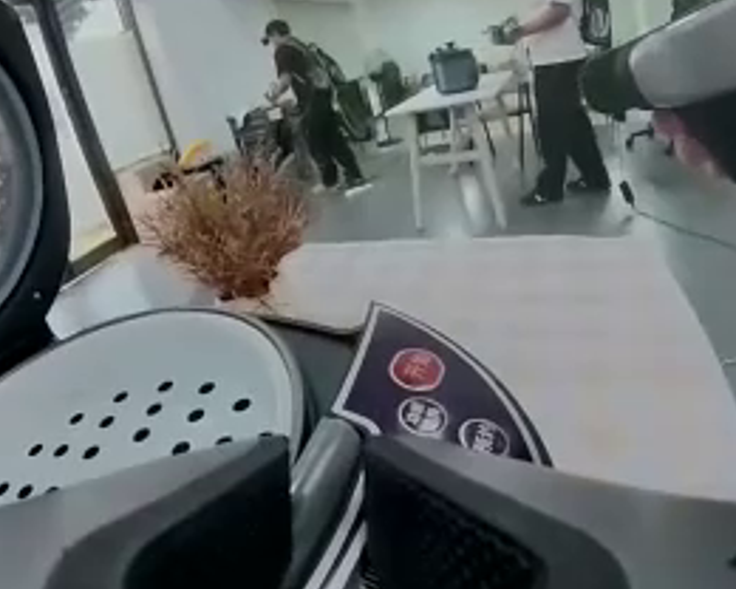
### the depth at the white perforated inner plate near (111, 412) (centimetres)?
22.3 cm

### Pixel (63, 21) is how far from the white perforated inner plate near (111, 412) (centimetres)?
425.9 cm

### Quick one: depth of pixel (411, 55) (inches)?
199.7 in

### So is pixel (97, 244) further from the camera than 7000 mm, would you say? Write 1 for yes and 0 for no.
0

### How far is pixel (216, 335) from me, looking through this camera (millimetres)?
229 mm

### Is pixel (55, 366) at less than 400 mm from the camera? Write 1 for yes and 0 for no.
1

